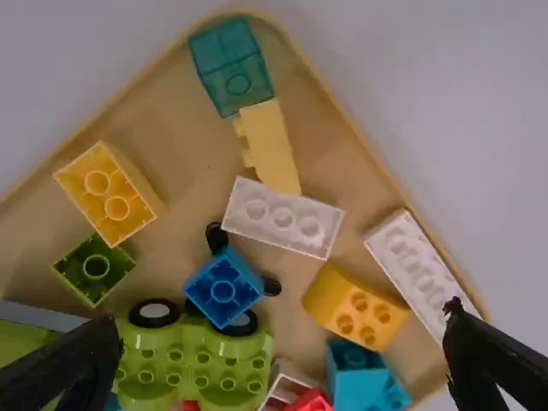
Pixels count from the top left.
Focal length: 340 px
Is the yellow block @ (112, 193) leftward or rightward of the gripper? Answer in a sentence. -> To grasp the yellow block @ (112, 193), the jaws have to slide left.
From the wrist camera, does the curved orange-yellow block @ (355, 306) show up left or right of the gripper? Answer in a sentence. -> To reach the curved orange-yellow block @ (355, 306), the hand has to go right.
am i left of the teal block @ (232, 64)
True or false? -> False
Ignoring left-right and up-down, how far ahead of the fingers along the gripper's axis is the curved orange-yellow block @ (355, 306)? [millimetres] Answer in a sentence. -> Along the tool axis, the curved orange-yellow block @ (355, 306) sits beyond the tool tip by 83 millimetres.
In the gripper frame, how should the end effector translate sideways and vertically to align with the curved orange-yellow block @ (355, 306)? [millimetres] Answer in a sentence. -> The alignment correction needed for the curved orange-yellow block @ (355, 306) in the gripper frame is 44 millimetres to the right and 67 millimetres down.
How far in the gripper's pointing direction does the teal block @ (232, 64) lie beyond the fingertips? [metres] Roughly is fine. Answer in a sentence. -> The remaining forward travel before the fingers are even with the teal block @ (232, 64) is 0.11 metres.
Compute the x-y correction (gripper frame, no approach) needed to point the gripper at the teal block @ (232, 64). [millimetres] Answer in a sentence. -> To center the teal block @ (232, 64) on the tool axis, the gripper moves 24 millimetres to the left and 64 millimetres up.
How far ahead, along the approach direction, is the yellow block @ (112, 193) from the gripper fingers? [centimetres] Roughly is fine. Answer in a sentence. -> The gripper's remaining advance to be level with the yellow block @ (112, 193) is 9 centimetres.
